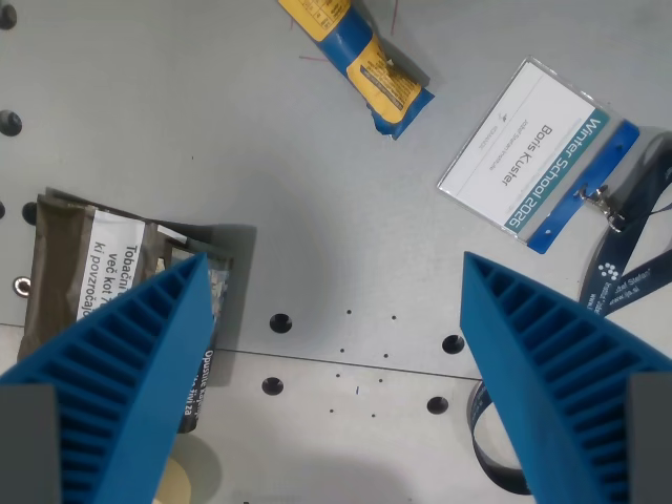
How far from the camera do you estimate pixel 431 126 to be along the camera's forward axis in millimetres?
441

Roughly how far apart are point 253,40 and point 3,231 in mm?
234

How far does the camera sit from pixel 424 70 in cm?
42.6

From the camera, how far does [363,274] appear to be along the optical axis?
0.488 meters

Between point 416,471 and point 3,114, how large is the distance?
17.12 inches

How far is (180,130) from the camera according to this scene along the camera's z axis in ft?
1.447

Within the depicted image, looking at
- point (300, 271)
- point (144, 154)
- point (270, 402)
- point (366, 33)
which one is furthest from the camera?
point (270, 402)

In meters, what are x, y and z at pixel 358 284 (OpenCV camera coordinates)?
(0.015, 0.019, 0.491)

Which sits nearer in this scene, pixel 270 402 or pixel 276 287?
pixel 276 287

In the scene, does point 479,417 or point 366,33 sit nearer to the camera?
point 366,33

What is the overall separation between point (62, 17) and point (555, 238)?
14.66 inches

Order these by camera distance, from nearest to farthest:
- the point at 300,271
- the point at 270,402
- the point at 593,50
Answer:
the point at 593,50 → the point at 300,271 → the point at 270,402

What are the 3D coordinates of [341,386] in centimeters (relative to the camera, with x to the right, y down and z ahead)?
(0.2, 10.7, 53.1)

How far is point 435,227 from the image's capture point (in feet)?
1.549

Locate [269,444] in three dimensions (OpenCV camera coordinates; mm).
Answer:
(-61, 162, 556)

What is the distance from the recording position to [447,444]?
0.557 meters

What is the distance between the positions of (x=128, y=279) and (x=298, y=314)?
0.132 metres

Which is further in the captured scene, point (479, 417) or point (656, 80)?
point (479, 417)

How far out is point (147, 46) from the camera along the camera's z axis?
418mm

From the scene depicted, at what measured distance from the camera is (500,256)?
0.482 meters

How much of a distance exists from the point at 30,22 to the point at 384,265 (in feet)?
0.952

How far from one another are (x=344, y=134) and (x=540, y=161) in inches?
5.47

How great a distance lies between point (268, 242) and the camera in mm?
476
